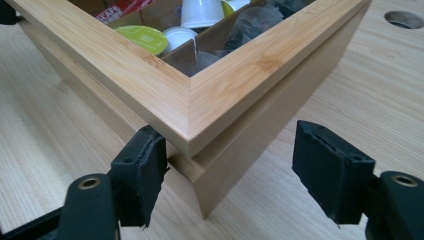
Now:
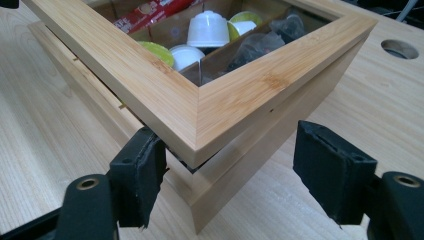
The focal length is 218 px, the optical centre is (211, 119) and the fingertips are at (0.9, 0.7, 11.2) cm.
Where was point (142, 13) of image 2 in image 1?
out of view
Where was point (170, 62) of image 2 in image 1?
[163, 44]
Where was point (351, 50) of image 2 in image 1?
[348, 23]
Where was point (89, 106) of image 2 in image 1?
[85, 99]
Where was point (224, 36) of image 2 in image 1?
[218, 14]
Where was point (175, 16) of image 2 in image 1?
out of view
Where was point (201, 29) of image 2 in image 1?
[194, 9]
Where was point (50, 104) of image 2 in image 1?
[45, 100]
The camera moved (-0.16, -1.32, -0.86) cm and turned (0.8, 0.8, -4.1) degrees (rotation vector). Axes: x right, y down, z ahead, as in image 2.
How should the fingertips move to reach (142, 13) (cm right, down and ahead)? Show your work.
Same point in image 1: out of view, so can't triangulate
Estimated depth ≈ 24.3 cm
Right of the camera ≈ -7.7 cm
Down from the camera ≈ -12.0 cm
From the fingertips = (right, down, depth) - fingertips = (-7.7, -12.0, 24.3) - (0.9, 0.7, 11.2) = (-8.6, -12.7, 13.1) cm
Would closing now pinch that exact spot? no
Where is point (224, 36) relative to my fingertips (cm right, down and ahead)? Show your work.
Same point in image 1: (218, 14)
Lens distortion: small
Corrected for the turn = (218, 14) rotated by (-0.8, -0.8, 4.1) degrees = (222, 18)
Disparity in y = 18 - 36 = -18 px
Pixels from centre = 18 - 119 = -101 px
Depth = (focal length × move down - pixels from centre × move ahead) / disparity = (218 × (-1.32) - (-101) × (-0.86)) / (-18) = (-287.76 - 86.86) / (-18) = -374.62 / (-18) = 20.8 cm
Right of the camera = (x - centre x) × depth / focal length = (224 - 211) × 20.8 / 218 = 1.2 cm
Down from the camera = (y - centre y) × depth / focal length = (36 - 119) × 20.8 / 218 = -7.9 cm
From the fingertips = (right, down, depth) - fingertips = (1.2, -7.9, 20.8) - (0.9, 0.7, 11.2) = (0.3, -8.6, 9.6) cm
Would closing now pinch that exact spot? no
